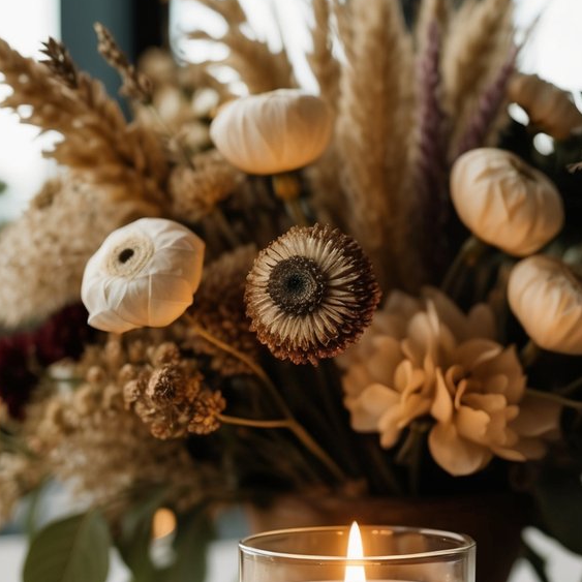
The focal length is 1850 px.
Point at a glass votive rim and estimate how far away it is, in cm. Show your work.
Location: (340, 559)
Opposite edges: (238, 544), (473, 546)
Apparent size = sqrt((473 - 238)^2 + (546 - 544)^2) = 235 px
Physical size ≈ 7.5 cm
Depth = focal length * physical size / apparent size = 1850 * 7.5 / 235 = 59.0 cm
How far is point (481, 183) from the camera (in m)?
0.619
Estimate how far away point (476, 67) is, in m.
0.710
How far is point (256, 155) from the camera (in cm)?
61.6
